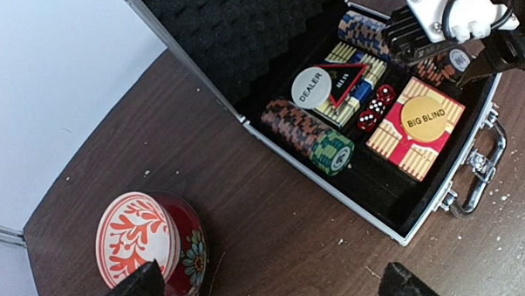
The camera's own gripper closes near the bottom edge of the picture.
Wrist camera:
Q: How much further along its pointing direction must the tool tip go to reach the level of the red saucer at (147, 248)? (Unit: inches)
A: Approx. 6.3 in.
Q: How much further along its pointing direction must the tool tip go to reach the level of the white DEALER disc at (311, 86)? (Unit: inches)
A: Approx. 9.2 in.
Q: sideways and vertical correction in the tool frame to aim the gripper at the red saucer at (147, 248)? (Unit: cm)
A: It's 14.6 cm left and 16.9 cm down.
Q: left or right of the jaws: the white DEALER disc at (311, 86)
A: The white DEALER disc at (311, 86)? right.
